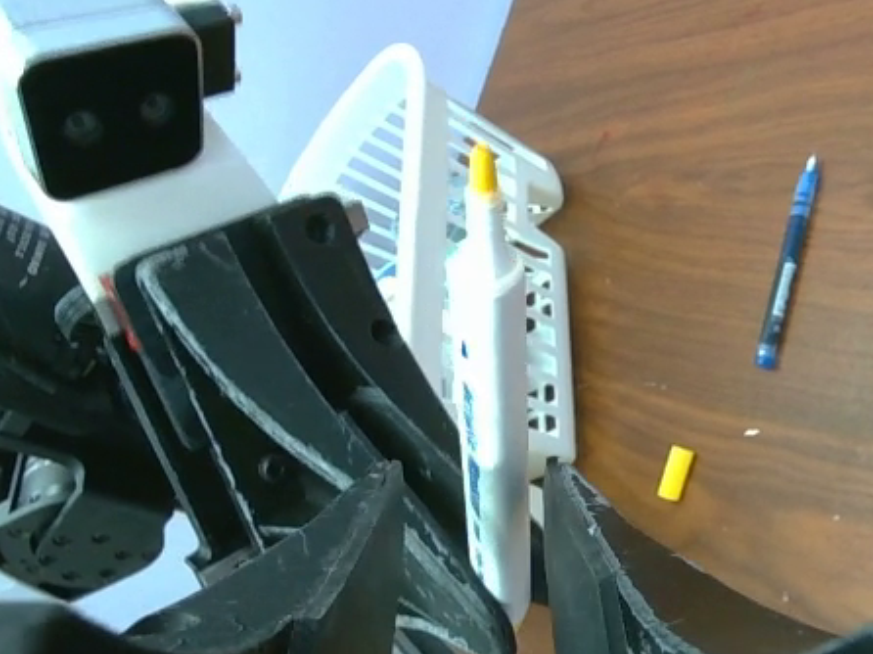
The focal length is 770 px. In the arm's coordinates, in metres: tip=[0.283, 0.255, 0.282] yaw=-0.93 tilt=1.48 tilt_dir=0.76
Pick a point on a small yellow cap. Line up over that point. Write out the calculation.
Small yellow cap: at (482, 155)
Spot straight below the gripper: (475, 478)
Offset right in the image ~ 0.047 m
Offset up in the image ~ 0.026 m
Image right, in the arm's axes = (cos(yaw), sin(yaw)) = (cos(-0.93), sin(-0.93)) = (0.598, -0.802)
Image up, in the arm's axes = (-sin(yaw), cos(yaw)) = (0.802, 0.598)
Move = offset right * image right + offset up * image up = 0.047 * (0.598, -0.802) + 0.026 * (0.802, 0.598) = (0.049, -0.022) m
Target = tip + move = (0.283, 0.255) + (0.049, -0.022) = (0.332, 0.233) m
Length of the move = sqrt(0.049**2 + (-0.022)**2) = 0.054 m
Lined up already (within 0.02 m)? 0.054 >= 0.02, so no
